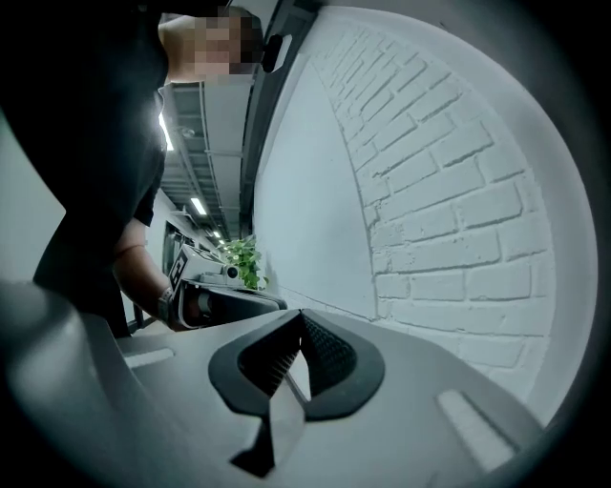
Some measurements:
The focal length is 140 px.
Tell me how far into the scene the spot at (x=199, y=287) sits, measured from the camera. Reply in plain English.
The spot at (x=199, y=287) sits about 5.4 inches away.
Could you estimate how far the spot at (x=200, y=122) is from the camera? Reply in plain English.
Estimated at 85.3 inches.
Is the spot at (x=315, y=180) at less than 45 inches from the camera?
yes
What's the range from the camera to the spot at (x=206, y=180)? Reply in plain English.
The spot at (x=206, y=180) sits about 141.6 inches away.
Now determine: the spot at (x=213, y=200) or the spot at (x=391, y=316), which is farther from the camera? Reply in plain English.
It's the spot at (x=213, y=200).
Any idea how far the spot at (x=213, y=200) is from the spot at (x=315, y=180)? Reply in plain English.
They're about 202.0 inches apart.
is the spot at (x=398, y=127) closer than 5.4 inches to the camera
no
